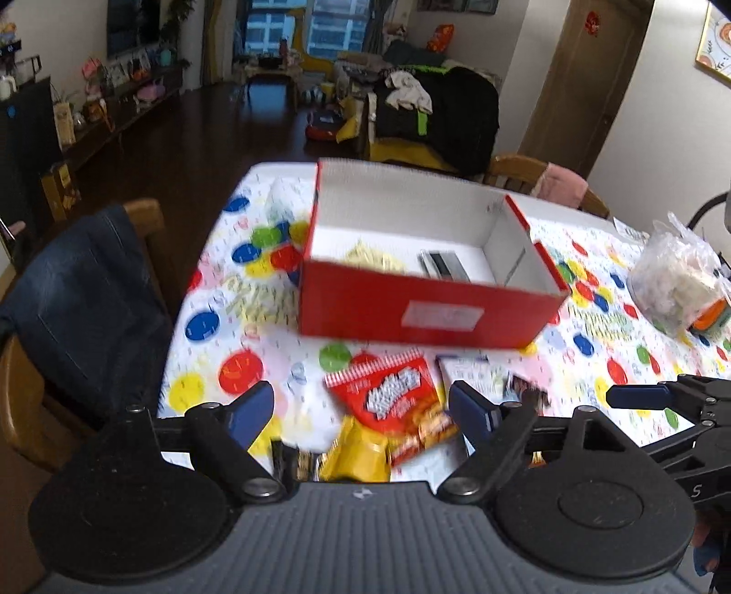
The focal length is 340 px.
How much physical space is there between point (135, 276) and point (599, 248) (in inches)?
36.38

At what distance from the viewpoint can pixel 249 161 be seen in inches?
84.26

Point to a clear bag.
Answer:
[676, 283]

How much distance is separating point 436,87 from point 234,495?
7.201 ft

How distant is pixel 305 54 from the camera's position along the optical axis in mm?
3579

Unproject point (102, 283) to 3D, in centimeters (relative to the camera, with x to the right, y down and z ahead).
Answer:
(-37.2, -3.1, 38.7)

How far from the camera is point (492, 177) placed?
0.914 meters

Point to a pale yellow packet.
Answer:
(373, 262)

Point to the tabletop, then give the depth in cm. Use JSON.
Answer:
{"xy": [594, 366], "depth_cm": 39.9}

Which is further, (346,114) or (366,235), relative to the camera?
(346,114)

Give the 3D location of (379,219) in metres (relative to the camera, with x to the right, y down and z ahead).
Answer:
(0.027, -0.124, 0.491)

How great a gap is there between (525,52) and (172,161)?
252.1 cm

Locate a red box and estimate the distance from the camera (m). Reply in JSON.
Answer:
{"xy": [425, 311], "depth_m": 0.326}

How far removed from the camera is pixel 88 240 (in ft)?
1.188

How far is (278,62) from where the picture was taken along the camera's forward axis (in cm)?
263.0

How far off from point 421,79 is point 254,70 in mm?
1819

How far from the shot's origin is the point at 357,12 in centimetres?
338.2

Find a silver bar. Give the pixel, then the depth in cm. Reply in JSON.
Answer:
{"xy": [443, 265], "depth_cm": 45.0}

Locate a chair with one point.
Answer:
(21, 404)

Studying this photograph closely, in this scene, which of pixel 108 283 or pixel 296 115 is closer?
pixel 108 283

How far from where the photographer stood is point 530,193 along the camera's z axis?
96.4 cm

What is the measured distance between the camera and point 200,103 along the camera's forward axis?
300.2 cm

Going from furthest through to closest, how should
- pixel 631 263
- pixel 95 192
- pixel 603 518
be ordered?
1. pixel 95 192
2. pixel 631 263
3. pixel 603 518
